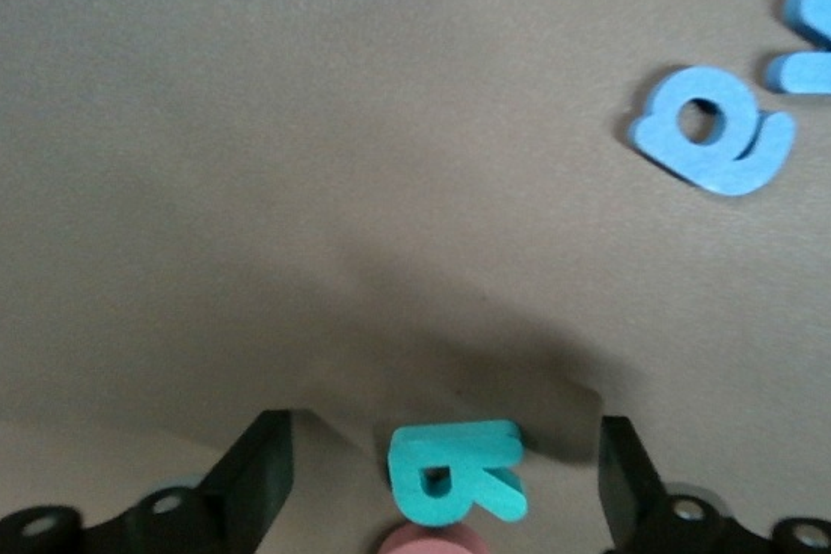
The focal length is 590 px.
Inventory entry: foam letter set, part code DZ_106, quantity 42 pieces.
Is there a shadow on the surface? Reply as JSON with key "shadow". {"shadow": true}
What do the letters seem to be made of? They seem to be made of foam.
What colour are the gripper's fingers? Black
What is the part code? The part code is DZ_106.
